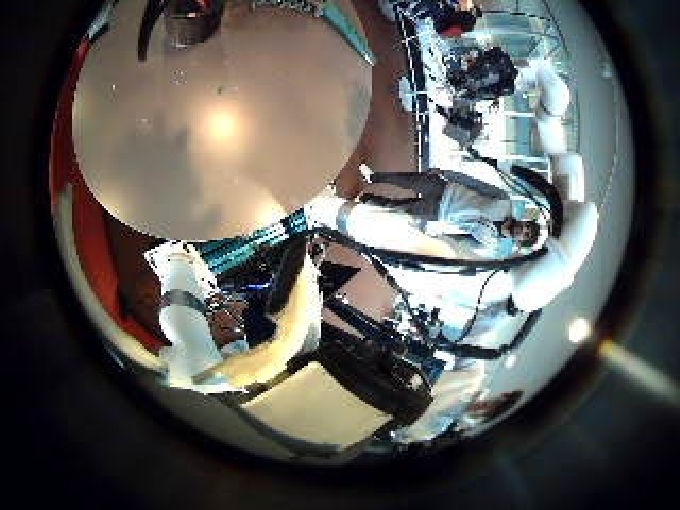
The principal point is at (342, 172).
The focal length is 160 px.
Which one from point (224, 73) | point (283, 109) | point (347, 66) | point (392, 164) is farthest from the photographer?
point (392, 164)

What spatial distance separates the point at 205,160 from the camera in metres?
0.231

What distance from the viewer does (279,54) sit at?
29.9 centimetres

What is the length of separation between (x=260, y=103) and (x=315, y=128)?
0.148 meters

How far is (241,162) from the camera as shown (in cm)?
28.1

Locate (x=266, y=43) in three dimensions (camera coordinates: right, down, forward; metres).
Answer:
(-0.168, -0.287, 0.272)

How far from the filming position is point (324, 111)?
0.408 metres

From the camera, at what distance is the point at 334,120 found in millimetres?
438

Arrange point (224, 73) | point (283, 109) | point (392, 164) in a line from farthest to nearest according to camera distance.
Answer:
point (392, 164)
point (283, 109)
point (224, 73)

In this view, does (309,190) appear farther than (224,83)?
Yes

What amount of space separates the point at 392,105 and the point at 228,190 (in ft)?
7.853

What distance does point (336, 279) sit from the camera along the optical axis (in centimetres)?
39.3

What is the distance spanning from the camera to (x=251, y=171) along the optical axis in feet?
0.975

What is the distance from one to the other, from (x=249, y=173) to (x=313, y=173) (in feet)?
0.519

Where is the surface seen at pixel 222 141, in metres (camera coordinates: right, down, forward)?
(-0.223, -0.058, 0.250)

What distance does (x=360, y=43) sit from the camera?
444mm

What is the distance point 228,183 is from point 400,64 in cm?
311.1

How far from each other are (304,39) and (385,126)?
192.7cm

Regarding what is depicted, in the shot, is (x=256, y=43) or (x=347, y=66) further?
(x=347, y=66)

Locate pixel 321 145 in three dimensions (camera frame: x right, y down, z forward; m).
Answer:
(-0.054, -0.071, 0.416)

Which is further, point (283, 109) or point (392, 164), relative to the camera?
point (392, 164)

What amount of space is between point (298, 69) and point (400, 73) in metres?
2.729

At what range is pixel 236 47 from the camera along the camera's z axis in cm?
23.1
